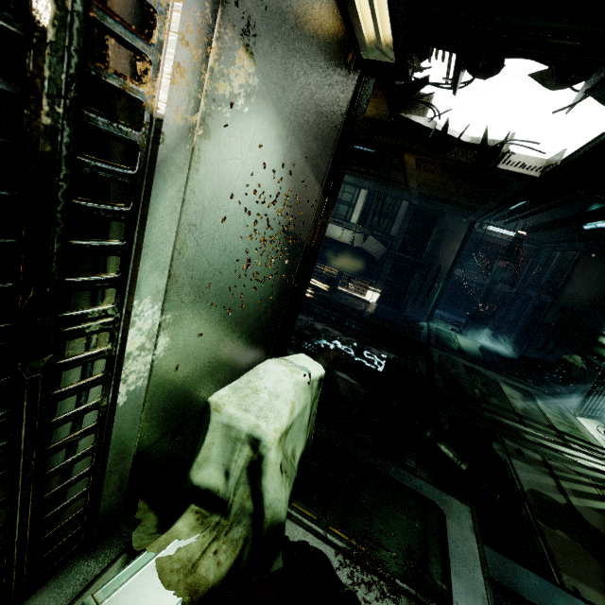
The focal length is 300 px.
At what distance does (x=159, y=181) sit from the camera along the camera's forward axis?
1098 mm

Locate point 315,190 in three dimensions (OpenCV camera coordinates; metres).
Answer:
(0.10, -0.92, 2.49)

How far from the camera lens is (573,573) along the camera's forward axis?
3148 millimetres

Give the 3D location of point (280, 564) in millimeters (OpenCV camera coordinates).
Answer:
(-128, 1507, 1738)

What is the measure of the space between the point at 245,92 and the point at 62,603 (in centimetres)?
245

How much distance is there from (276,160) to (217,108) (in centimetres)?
58

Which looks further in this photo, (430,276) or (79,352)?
(430,276)

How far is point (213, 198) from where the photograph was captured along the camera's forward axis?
1432 mm

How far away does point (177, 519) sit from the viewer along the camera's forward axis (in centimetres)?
165

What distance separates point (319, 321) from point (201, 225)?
8.84m

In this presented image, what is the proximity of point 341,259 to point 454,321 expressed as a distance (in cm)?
677

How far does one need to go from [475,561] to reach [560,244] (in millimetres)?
14053

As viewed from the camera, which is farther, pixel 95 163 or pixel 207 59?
pixel 207 59

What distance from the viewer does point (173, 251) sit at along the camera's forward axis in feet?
4.37

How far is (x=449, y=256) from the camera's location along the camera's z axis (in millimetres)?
12031

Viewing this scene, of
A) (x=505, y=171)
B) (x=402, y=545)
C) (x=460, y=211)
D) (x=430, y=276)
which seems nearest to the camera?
(x=402, y=545)

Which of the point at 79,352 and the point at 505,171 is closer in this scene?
the point at 79,352

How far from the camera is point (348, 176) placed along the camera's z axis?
10.6 metres

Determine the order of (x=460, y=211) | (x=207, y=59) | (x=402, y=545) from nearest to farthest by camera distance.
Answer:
(x=207, y=59) → (x=402, y=545) → (x=460, y=211)

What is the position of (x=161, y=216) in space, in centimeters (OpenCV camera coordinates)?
(-54, -33, 117)

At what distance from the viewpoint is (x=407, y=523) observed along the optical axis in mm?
2332

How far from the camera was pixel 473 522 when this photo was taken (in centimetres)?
254

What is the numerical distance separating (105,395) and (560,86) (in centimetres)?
400
